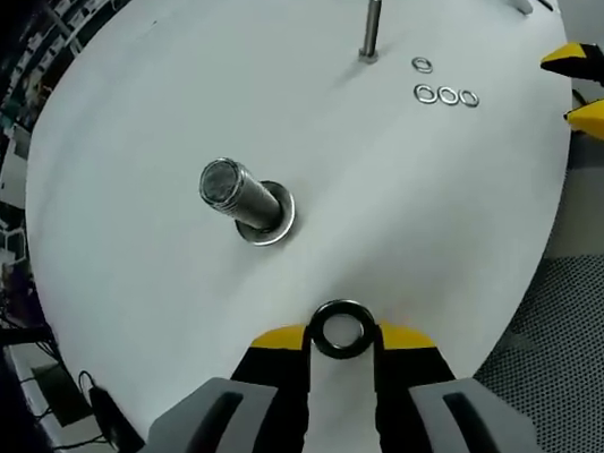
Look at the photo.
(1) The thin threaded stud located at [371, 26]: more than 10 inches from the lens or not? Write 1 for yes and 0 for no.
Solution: 0
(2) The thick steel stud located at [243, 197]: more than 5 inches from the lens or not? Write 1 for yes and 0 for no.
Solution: 0
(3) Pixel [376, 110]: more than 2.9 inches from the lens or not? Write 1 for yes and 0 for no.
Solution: 1
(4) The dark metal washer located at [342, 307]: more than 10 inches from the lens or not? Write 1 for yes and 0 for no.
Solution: 0
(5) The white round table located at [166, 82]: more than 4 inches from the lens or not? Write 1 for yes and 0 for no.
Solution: 1
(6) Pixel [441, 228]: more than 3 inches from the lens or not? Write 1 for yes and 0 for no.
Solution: 1
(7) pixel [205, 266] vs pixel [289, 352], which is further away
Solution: pixel [205, 266]
